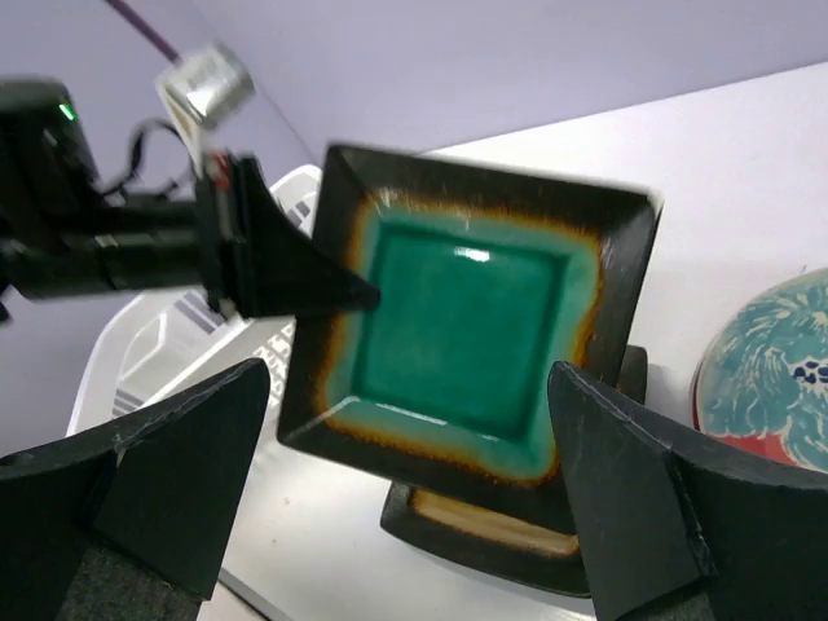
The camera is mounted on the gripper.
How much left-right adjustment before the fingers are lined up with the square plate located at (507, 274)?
2.2 inches to the right, roughly.
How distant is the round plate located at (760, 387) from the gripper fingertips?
11.5 inches away.
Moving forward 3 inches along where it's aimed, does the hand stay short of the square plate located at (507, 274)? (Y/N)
Y.
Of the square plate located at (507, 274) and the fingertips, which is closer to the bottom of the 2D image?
The fingertips are closer to the bottom edge than the square plate located at (507, 274).
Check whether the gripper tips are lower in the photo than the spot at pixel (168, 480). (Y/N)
N.
